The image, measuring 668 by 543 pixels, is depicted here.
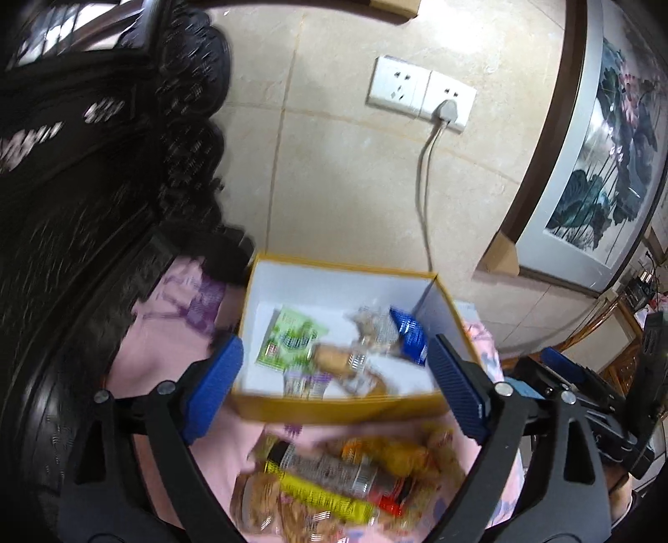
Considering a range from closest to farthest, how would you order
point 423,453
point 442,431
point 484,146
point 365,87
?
point 423,453, point 442,431, point 365,87, point 484,146

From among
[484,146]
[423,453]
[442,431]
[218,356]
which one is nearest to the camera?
[218,356]

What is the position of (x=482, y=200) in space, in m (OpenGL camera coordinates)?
(0.294, 0.129, -0.433)

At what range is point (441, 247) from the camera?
507 millimetres

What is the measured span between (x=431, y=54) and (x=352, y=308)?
1.566ft

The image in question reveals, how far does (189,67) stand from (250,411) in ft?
1.495

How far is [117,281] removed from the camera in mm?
289

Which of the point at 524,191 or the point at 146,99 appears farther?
the point at 524,191

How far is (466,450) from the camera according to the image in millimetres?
295

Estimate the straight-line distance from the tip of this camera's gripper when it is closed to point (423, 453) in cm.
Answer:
24.4

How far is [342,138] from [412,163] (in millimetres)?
126

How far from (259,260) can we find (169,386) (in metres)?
0.329

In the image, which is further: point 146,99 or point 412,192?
point 412,192

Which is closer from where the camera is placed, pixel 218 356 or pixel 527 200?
pixel 218 356

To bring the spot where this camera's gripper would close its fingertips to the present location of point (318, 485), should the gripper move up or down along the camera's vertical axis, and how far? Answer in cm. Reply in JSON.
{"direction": "down", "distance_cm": 21.6}

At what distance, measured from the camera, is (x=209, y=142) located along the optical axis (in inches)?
12.30

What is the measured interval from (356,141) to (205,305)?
387 millimetres

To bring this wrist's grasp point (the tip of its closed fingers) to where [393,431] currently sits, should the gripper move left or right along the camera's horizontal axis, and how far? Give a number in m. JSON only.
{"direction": "right", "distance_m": 0.090}

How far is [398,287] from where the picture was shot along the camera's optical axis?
1.488ft

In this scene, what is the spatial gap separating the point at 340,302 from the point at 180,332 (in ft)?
0.957

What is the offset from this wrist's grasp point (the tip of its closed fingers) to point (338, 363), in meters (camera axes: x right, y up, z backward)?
(0.008, -0.106, -0.221)

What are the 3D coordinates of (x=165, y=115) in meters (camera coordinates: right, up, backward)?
(-0.253, 0.227, -0.275)

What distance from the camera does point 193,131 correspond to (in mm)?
299

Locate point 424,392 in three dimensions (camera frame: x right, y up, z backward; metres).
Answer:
(0.153, -0.213, -0.378)

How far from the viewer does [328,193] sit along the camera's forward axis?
1.470ft

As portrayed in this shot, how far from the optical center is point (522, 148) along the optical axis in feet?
1.164

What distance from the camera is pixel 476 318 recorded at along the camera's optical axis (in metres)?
0.553
